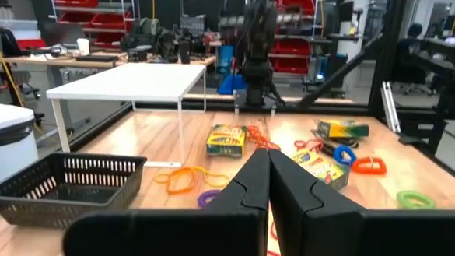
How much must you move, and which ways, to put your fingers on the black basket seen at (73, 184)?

Left: 11.1 inches, down: 7.0 inches and forward: 9.3 inches.

